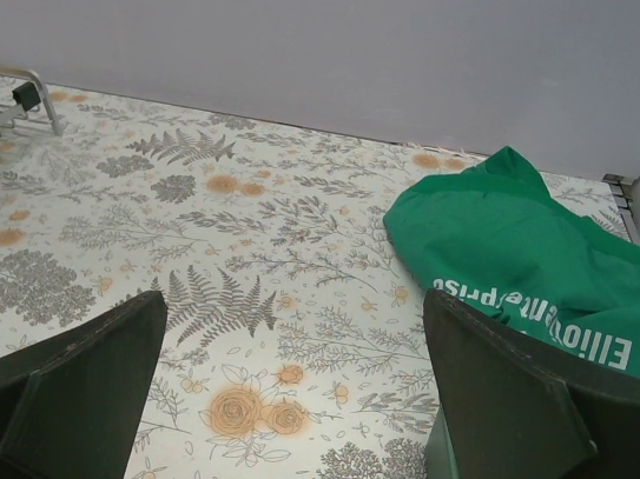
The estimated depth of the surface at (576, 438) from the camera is 7 cm.
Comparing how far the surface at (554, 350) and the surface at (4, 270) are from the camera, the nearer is the surface at (554, 350).
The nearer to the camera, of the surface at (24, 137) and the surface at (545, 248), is the surface at (545, 248).
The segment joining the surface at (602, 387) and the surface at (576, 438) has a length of 1 cm.
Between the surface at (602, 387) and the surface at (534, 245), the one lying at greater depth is the surface at (534, 245).
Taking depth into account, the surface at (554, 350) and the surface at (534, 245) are 35 cm apart.
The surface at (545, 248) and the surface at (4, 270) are 52 cm apart.
